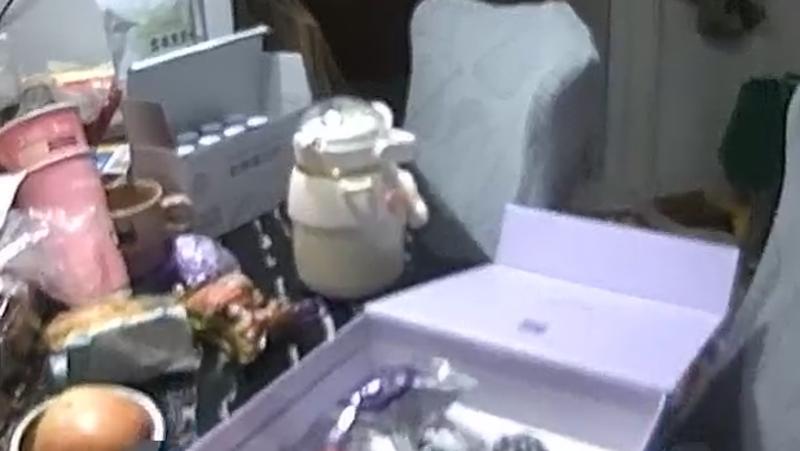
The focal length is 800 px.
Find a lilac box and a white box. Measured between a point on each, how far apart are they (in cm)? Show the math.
Lilac box: pixel (584, 320), depth ≈ 58.3 cm
White box: pixel (181, 92), depth ≈ 81.2 cm
Offset in the image plane ≈ 43.3 cm
Depth offset = 81.2 - 58.3 = 22.9 cm
Total distance = sqrt(offset in the image plane^2 + depth offset^2) = sqrt(43.3^2 + 22.9^2) = 49.0 cm
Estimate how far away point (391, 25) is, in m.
4.037
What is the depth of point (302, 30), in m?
1.241
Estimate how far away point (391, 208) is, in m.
0.660
